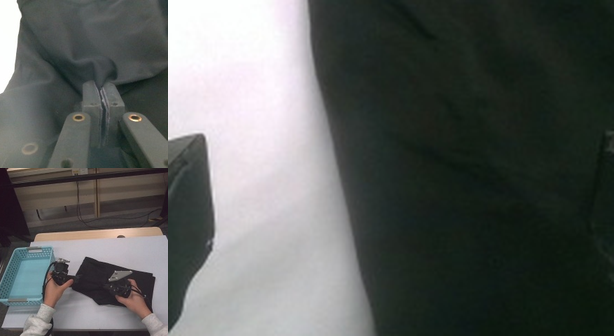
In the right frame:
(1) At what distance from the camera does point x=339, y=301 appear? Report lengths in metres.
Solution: 0.141 m
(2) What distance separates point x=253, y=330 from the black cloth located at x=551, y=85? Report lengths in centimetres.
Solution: 13.8 cm
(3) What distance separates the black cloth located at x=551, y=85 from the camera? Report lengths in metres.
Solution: 0.191 m
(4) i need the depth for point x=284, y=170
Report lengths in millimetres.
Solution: 148 mm
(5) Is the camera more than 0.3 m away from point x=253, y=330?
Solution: no
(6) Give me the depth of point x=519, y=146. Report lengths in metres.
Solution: 0.177 m
